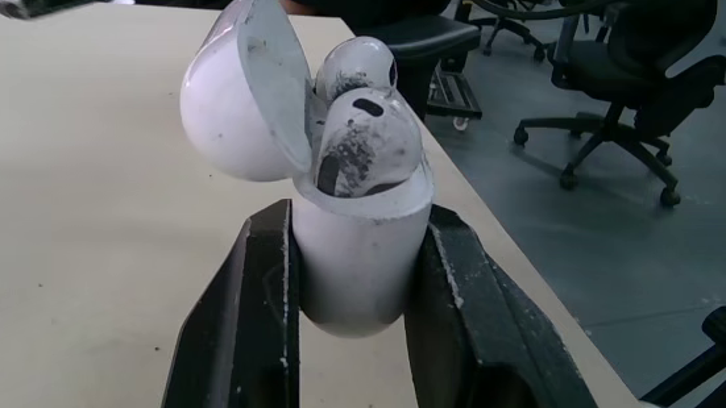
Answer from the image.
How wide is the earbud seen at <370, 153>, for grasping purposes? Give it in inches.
approximately 0.5in
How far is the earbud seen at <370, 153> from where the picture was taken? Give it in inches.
approximately 2.6in
